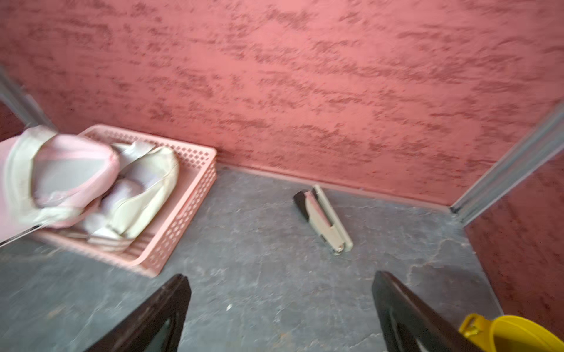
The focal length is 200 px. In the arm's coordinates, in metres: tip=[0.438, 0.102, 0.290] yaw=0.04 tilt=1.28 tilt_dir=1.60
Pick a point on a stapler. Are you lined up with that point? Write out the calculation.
Stapler: pixel (325, 219)
Where the gripper would land if it went straight down: below the image
Error right in the image: about 0.100 m
Error up in the image: about 0.202 m
Image right, in the arm's axes = (cos(yaw), sin(yaw)) = (cos(0.04), sin(0.04)) = (0.999, 0.040)
Image up, in the arm's axes = (-sin(yaw), cos(yaw)) = (-0.040, 0.999)
Move = error right * image right + error up * image up = 0.100 * (0.999, 0.040) + 0.202 * (-0.040, 0.999) = (0.092, 0.206) m
New position = tip + move = (0.438, 0.102) + (0.092, 0.206) = (0.530, 0.308) m
Distance to move = sqrt(0.092^2 + 0.206^2) = 0.226 m
Lined up (within 0.02 m)? 0.226 >= 0.02, so no
